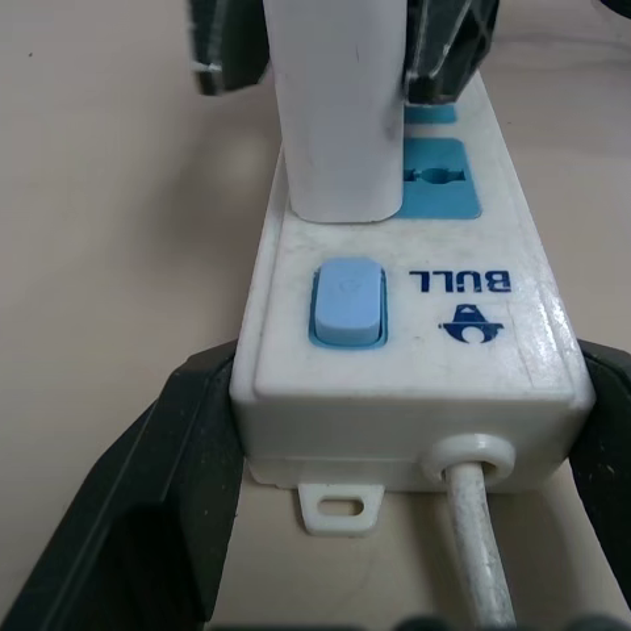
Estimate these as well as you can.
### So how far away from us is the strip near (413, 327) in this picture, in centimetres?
8.8 centimetres

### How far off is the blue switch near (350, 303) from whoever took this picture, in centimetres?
8.7 centimetres

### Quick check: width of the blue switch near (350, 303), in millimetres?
13 millimetres

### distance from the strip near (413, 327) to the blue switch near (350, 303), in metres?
0.011 metres

